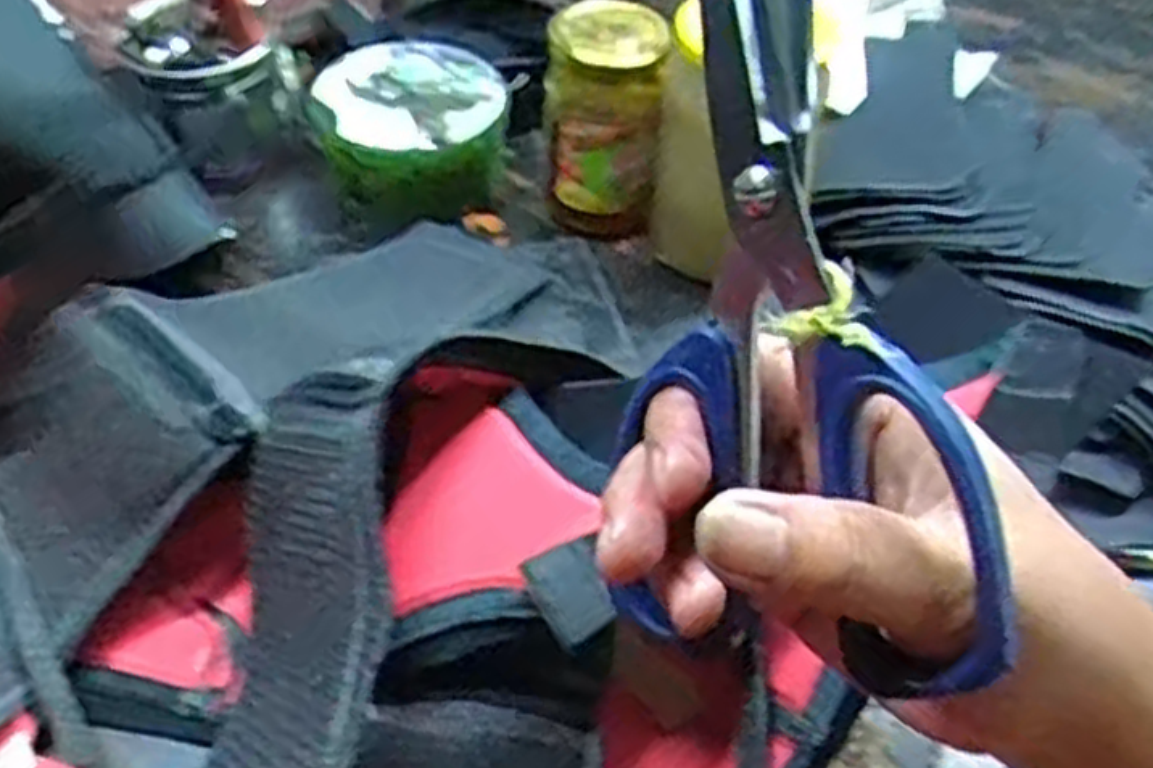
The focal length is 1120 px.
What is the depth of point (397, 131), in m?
0.602
